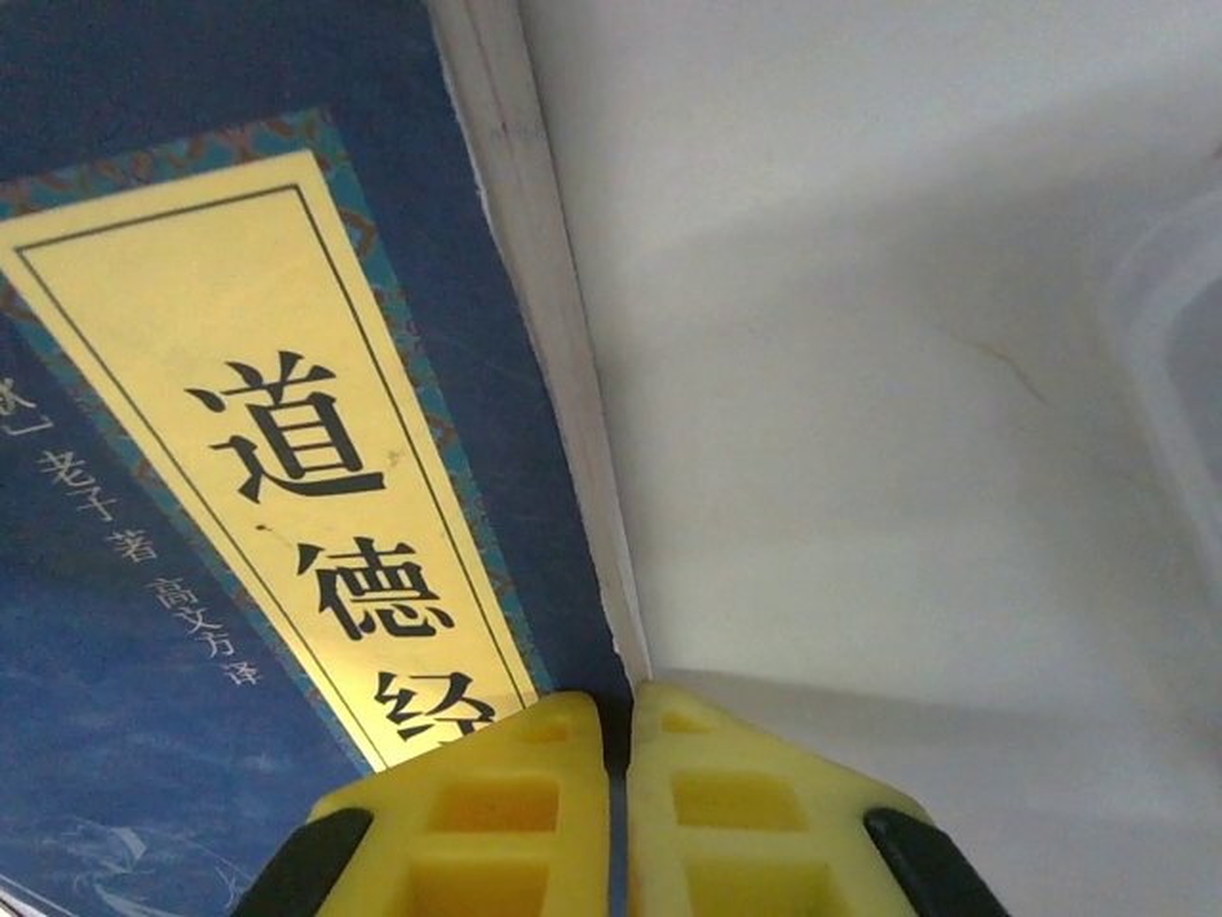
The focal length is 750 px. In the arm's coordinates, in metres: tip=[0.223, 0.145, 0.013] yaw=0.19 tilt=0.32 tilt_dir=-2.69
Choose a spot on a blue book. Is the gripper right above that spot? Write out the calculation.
Blue book: pixel (312, 526)
Going straight down, the gripper lands at: (641, 665)
Offset right in the picture: about -0.031 m
Offset up in the picture: about 0.030 m
Picture right, in the arm's axes = (cos(yaw), sin(yaw)) = (cos(0.19), sin(0.19)) = (0.982, 0.189)
Picture up, in the arm's axes = (-sin(yaw), cos(yaw)) = (-0.189, 0.982)
Move = offset right * picture right + offset up * picture up = -0.031 * (0.982, 0.189) + 0.030 * (-0.189, 0.982) = (-0.036, 0.024) m
Target = tip + move = (0.223, 0.145) + (-0.036, 0.024) = (0.187, 0.169) m
Distance to move = sqrt((-0.036)^2 + 0.024^2) = 0.043 m
Lined up (within 0.02 m)? 0.043 >= 0.02, so no
